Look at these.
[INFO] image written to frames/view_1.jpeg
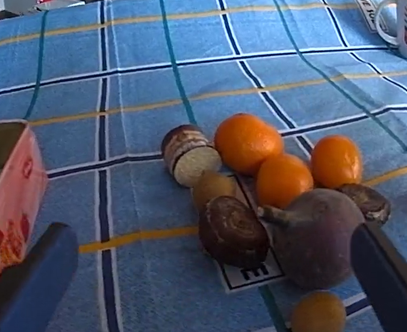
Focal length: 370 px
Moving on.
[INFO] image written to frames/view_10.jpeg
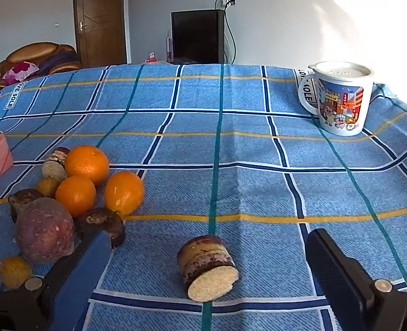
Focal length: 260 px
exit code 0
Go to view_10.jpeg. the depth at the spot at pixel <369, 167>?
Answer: 26.5 centimeters.
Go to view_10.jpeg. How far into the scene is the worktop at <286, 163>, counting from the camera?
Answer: 27.8 centimeters.
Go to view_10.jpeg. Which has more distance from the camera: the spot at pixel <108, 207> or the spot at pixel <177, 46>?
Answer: The spot at pixel <177, 46>.
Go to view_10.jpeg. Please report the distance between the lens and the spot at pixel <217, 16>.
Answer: 142.0 centimeters.
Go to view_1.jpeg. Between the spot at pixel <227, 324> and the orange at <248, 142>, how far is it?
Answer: 11.6 centimeters.
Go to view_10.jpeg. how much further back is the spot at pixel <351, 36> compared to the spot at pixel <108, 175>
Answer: 63.2 centimeters.
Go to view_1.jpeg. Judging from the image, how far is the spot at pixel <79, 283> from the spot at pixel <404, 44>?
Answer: 47.4 centimeters.
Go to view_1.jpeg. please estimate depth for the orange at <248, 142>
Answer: 23.4 centimeters.
